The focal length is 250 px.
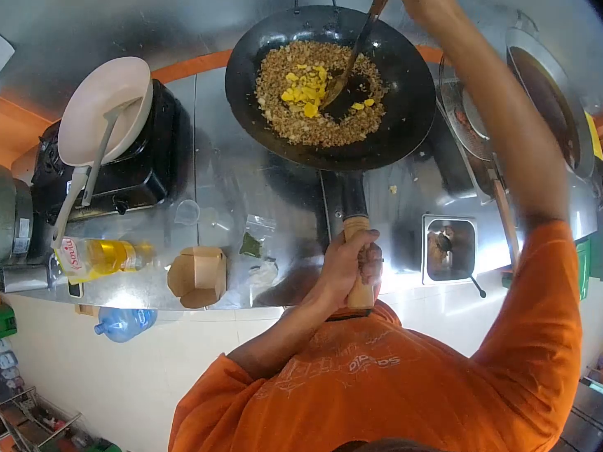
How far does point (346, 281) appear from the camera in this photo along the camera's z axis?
31.5cm

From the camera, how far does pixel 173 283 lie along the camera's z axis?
48.9 cm

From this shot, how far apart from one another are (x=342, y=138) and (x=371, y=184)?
0.239m

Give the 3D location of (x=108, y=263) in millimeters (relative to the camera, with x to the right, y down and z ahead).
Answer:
(-468, 91, 480)

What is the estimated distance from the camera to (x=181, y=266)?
510mm

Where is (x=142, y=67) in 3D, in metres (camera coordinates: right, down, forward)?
(-0.330, -0.346, 0.383)

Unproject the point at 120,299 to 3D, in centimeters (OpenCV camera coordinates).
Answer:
(-53.6, 22.2, 58.8)

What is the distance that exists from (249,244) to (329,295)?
32.9 cm

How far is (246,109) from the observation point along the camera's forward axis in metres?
0.421

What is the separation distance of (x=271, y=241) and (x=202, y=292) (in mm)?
217

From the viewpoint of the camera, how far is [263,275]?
22.44 inches

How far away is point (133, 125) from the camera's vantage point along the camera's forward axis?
1.332ft

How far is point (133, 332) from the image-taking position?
42.50 inches

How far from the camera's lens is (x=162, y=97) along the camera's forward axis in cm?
53.3

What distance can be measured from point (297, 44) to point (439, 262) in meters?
0.623

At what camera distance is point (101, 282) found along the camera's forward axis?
0.569 m
